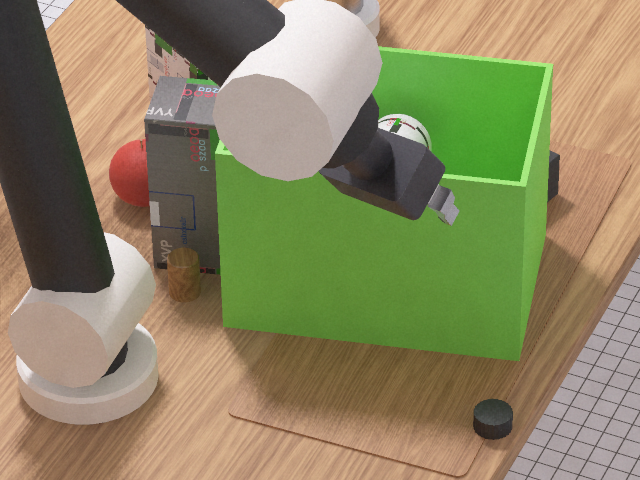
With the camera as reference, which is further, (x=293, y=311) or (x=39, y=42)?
(x=293, y=311)

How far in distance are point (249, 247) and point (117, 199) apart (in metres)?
0.284

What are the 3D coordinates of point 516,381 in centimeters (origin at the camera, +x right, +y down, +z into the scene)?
(19.3, 13.9, 287.1)

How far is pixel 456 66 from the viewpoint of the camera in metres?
2.919

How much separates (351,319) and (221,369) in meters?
0.138

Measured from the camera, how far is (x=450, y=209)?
8.351 feet

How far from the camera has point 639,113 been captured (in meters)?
3.207

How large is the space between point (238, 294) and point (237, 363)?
6.9cm

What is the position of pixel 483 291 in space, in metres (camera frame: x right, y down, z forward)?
(0.159, 0.050, 2.842)

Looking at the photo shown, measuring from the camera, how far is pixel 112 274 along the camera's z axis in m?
2.791

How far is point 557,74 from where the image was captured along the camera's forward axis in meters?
3.265

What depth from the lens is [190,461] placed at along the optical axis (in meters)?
2.790

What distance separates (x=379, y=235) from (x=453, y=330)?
13.3 cm

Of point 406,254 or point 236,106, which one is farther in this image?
point 406,254

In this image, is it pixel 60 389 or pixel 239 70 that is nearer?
pixel 239 70

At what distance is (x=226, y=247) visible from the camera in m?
2.870

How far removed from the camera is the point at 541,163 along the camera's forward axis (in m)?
2.894
